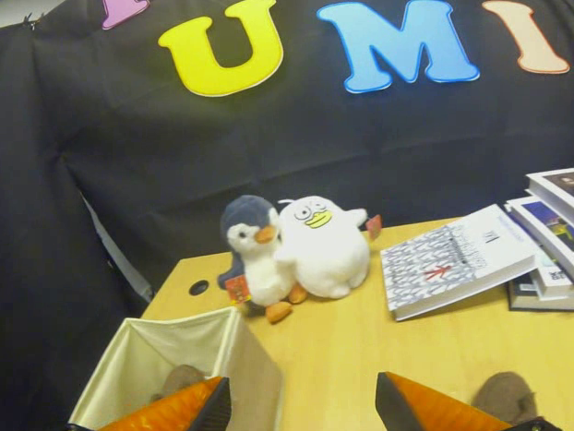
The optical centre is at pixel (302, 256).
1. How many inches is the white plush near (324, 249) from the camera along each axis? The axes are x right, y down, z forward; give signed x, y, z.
1.4, -0.4, 18.3
